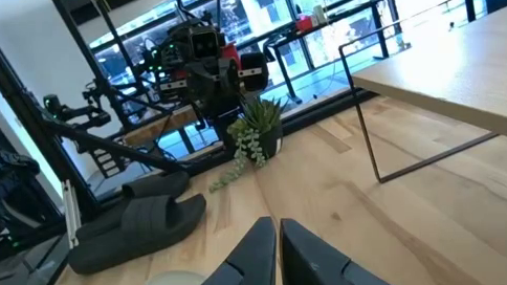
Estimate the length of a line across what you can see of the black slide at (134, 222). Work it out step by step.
Actual span ≈ 8.8 cm
Edges: (127, 203), (145, 254)
Span in the image = √((145 − 127)² + (254 − 203)²) = 54 px
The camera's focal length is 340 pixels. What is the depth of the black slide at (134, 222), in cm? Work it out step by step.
Distance from the camera = focal length × actual span / span in the image = 340 × 8.8 / 54 = 55.4 cm
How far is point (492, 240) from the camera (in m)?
0.301
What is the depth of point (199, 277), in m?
0.410
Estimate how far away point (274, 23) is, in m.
3.465
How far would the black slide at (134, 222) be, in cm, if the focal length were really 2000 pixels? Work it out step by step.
Distance from the camera = focal length × actual span / span in the image = 2000 × 8.8 / 54 = 325.9 cm
